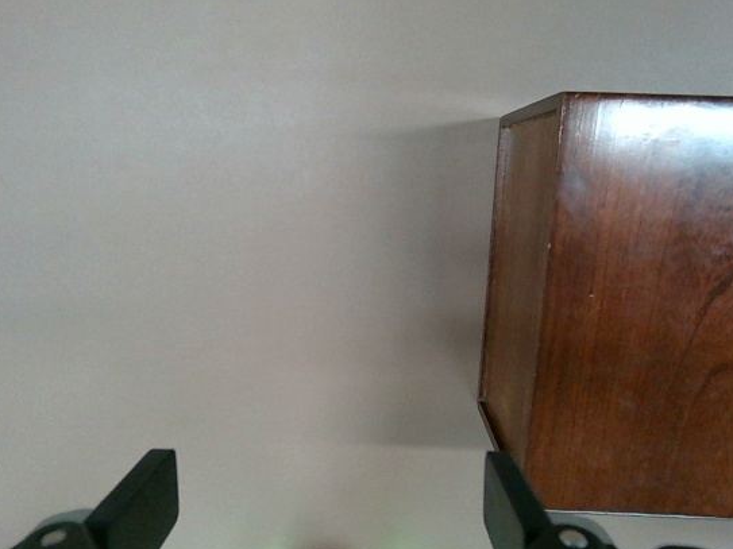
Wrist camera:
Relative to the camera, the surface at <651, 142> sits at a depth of 15.1 inches.
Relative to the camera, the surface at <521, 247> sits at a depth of 19.1 inches.
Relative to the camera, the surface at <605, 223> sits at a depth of 15.6 inches.
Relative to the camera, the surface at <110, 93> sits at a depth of 23.4 inches.
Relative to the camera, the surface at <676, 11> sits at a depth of 22.0 inches.
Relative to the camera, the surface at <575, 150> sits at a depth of 15.2 inches.
